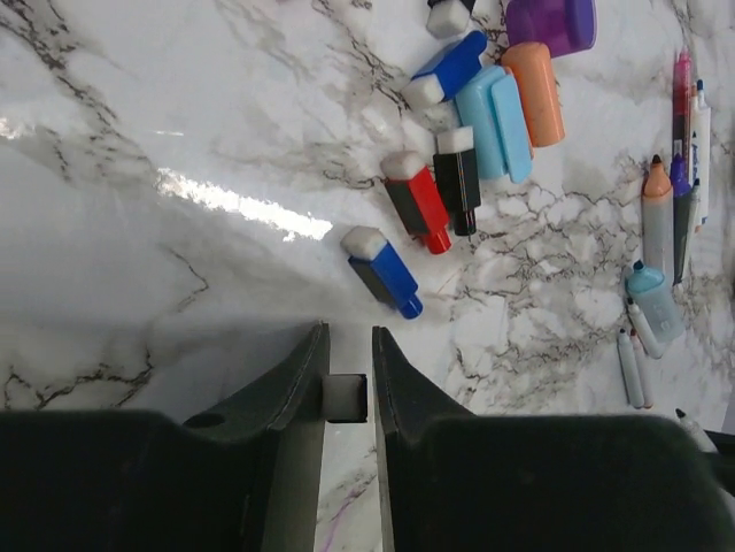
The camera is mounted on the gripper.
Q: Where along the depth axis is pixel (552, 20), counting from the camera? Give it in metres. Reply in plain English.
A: The z-distance from the camera to pixel (552, 20) is 0.175 m.
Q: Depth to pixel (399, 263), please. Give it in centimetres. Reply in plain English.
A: The camera is separated from pixel (399, 263) by 15.5 cm.
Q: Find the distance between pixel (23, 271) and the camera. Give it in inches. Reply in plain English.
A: The z-distance from the camera to pixel (23, 271) is 3.9 in.
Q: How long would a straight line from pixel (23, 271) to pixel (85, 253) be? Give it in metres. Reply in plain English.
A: Taking depth into account, pixel (23, 271) and pixel (85, 253) are 0.013 m apart.
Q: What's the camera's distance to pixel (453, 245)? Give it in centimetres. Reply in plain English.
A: The distance from the camera to pixel (453, 245) is 18.9 cm.
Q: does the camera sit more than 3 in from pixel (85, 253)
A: Yep
